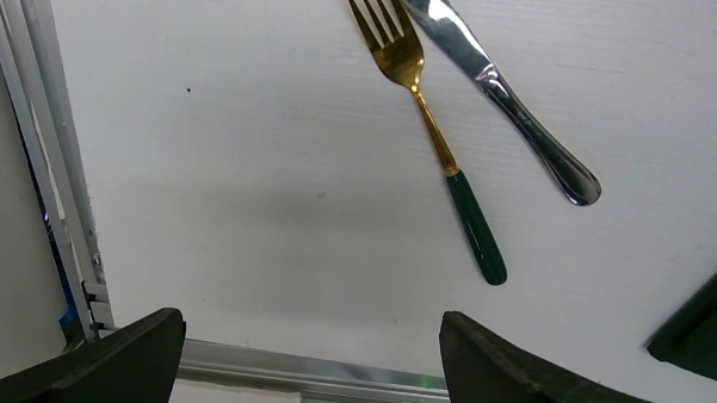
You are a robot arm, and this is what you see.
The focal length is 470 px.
The knife seen at (432,10) is out of line with the gripper, and to fix that it must be moved in the image to the left.
On the horizontal axis of the image, the gripper is positioned relative to the fork seen at (397,55) on the left.
